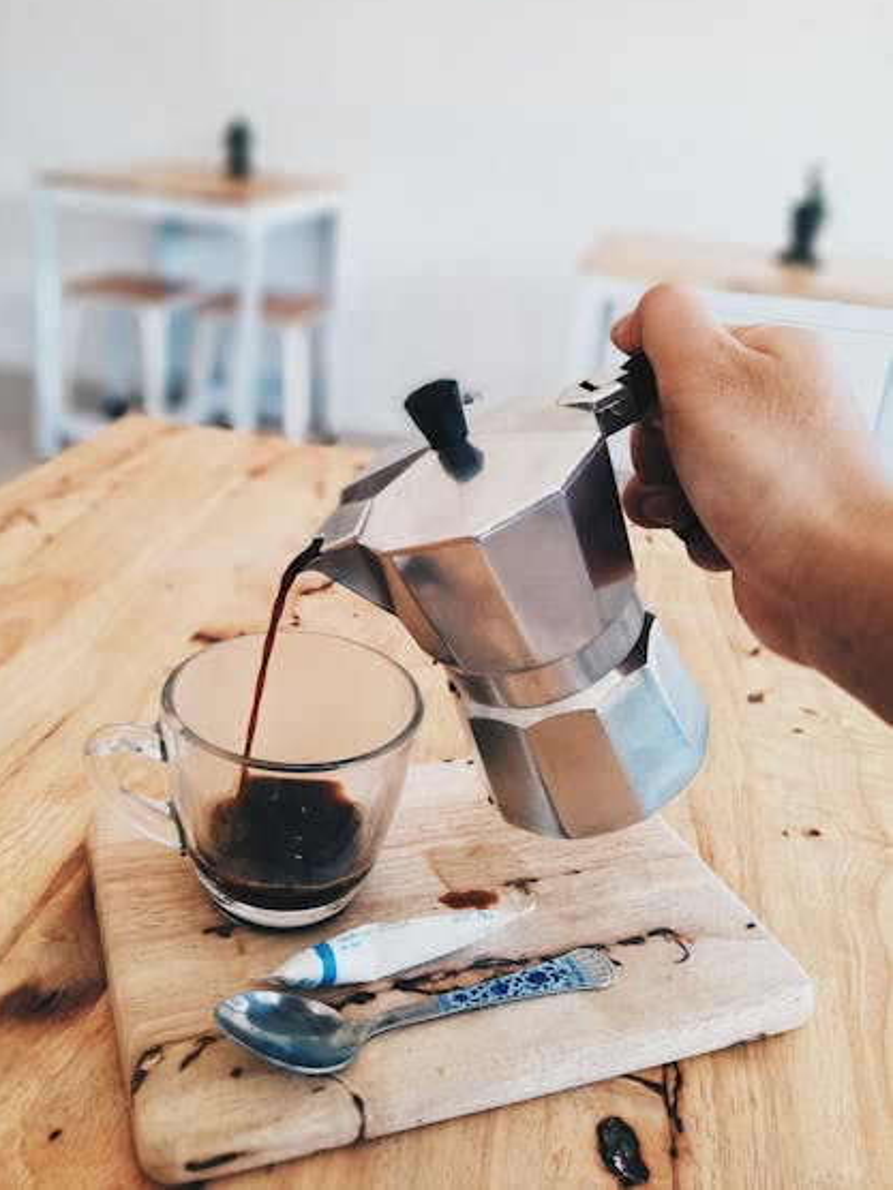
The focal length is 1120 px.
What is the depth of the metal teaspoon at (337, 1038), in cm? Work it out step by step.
Edges: (220, 1031), (613, 981)
Actual size parallel to the image plane ≈ 17.2 cm
Apparent size = sqrt((613 - 220)^2 + (1031 - 981)^2) = 396 px
Depth = focal length * actual size / apparent size = 1120 * 17.2 / 396 = 48.6 cm
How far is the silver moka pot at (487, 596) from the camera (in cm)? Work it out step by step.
Edges: (583, 381), (580, 839)
Actual size parallel to the image plane ≈ 20.7 cm
Apparent size = sqrt((583 - 580)^2 + (839 - 381)^2) = 458 px
Depth = focal length * actual size / apparent size = 1120 * 20.7 / 458 = 50.6 cm
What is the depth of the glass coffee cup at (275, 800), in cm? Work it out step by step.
Edges: (406, 669), (205, 891)
Actual size parallel to the image plane ≈ 14.5 cm
Apparent size = sqrt((406 - 205)^2 + (891 - 669)^2) = 299 px
Depth = focal length * actual size / apparent size = 1120 * 14.5 / 299 = 54.3 cm
